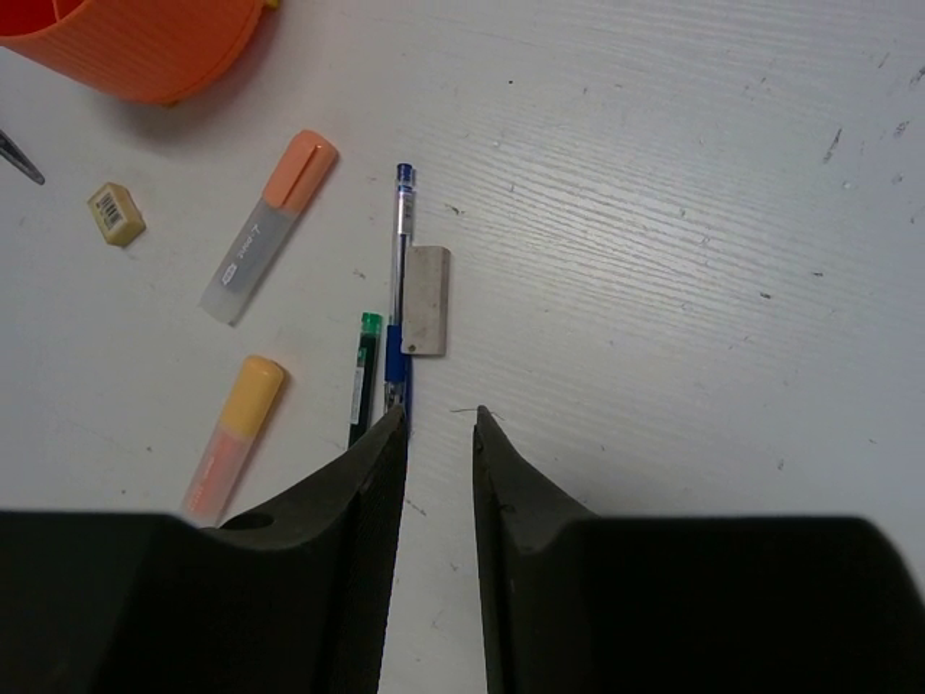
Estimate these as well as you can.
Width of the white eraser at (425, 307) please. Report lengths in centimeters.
About 2 centimeters

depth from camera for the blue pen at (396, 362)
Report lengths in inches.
About 12 inches

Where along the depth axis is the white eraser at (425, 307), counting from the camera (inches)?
About 11 inches

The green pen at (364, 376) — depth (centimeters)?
About 30 centimeters

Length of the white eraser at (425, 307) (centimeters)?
About 5 centimeters

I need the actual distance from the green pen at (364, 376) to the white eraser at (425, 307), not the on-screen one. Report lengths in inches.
About 2 inches

